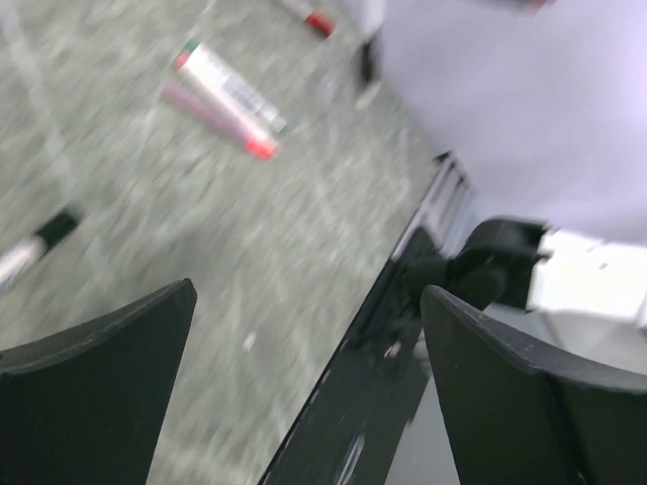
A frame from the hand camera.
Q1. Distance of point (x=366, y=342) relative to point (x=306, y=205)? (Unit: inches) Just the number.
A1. 5.7

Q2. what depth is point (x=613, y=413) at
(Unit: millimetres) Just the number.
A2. 50

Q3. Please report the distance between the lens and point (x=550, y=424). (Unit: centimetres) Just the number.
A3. 6.4

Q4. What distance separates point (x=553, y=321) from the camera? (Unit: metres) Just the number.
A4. 0.777

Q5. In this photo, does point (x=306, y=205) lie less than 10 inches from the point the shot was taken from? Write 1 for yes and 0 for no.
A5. 0

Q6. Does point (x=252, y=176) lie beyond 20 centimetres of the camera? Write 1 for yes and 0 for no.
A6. 1

